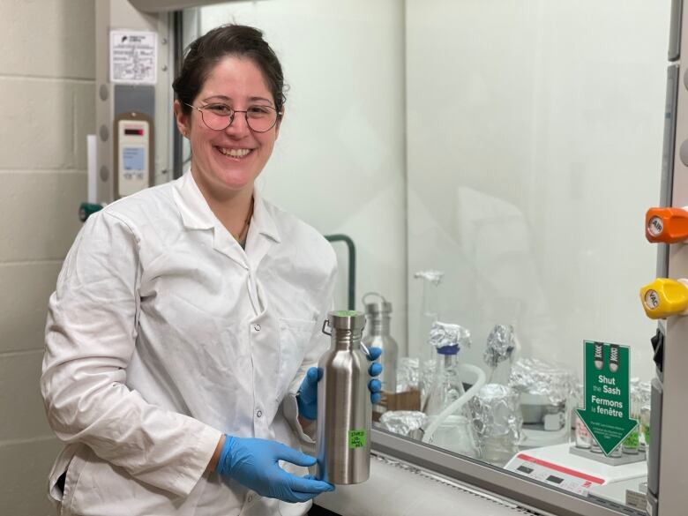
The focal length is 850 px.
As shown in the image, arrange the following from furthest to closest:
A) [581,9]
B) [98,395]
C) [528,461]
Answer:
1. [581,9]
2. [528,461]
3. [98,395]

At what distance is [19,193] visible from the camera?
88.0 inches

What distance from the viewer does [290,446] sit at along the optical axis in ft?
4.75

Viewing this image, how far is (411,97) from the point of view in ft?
7.19

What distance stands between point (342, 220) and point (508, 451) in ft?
2.76

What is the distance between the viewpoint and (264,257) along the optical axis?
4.67 feet

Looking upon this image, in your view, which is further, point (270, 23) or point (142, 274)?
point (270, 23)

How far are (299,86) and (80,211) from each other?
0.63m

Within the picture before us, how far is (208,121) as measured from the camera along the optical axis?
4.44ft

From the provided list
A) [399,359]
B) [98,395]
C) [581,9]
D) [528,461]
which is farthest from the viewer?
[399,359]

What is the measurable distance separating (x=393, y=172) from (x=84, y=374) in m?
1.18

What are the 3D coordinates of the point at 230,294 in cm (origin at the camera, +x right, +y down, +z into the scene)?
(-18, 6, 134)

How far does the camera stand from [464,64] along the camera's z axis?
2.05 meters

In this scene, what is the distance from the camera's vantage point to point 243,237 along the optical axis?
146 cm

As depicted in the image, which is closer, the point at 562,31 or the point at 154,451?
the point at 154,451

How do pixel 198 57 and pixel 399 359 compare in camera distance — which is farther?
pixel 399 359

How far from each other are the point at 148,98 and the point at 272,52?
25.7 inches

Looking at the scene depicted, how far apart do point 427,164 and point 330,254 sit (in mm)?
719

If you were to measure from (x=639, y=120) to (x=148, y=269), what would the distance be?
101cm

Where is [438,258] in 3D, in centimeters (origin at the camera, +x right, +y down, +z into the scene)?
(24, 0, 214)

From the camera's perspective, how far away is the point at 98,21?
202cm

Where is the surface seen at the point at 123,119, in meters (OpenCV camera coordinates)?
(-0.52, -0.33, 2.00)

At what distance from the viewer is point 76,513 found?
1.30 m
